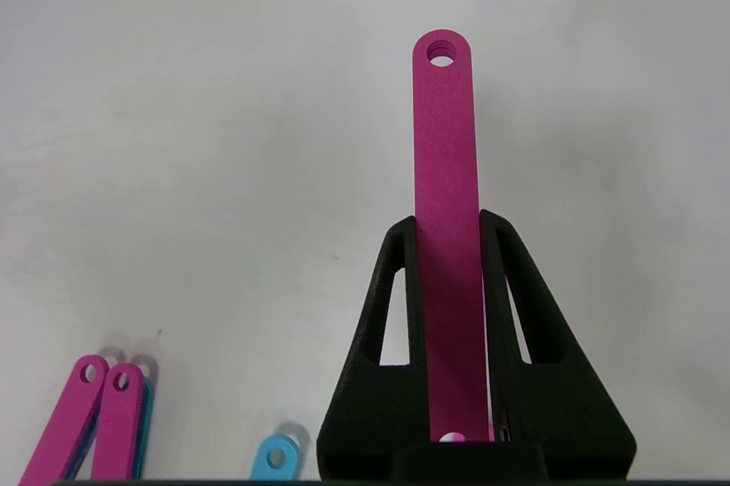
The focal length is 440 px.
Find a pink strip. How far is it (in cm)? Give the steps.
Pixel: (75, 410)
Edge pixels: (50, 416), (86, 433)
Span in pixels = sqrt((86 - 50)**2 + (433 - 416)**2) = 40 px
Real span ~ 2.1 cm
Distance from the camera = focal length * real span / span in pixels = 440 * 2.1 / 40 = 23.1 cm
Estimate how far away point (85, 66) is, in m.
0.274
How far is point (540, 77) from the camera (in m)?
0.229
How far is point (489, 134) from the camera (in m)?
0.228
